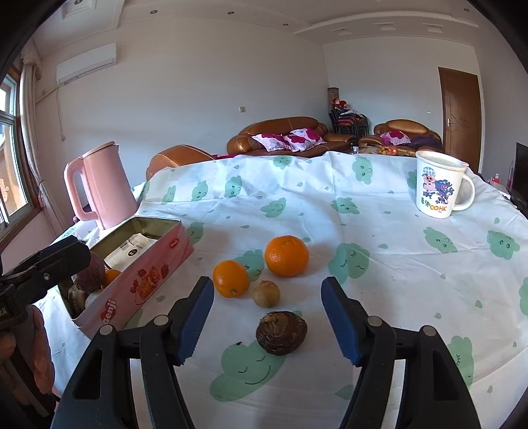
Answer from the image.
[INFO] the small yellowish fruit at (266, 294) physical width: 2.5 centimetres.
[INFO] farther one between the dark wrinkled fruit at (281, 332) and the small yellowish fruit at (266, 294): The small yellowish fruit.
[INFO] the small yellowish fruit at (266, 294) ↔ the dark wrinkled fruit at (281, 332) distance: 4.3 centimetres.
